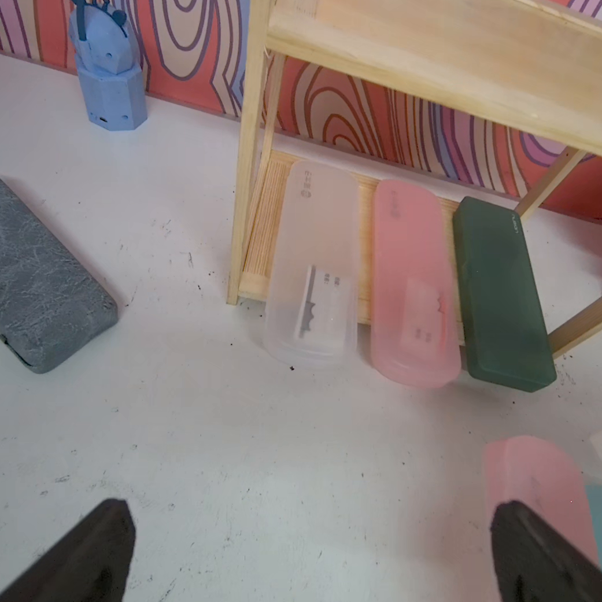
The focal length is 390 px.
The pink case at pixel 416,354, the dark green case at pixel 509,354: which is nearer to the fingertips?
pink case
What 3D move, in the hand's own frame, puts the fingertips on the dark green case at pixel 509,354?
6.4 inches to the right / 3.8 inches down / 8.5 inches forward
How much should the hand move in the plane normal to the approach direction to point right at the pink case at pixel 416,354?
3.2 inches to the right / 3.5 inches down
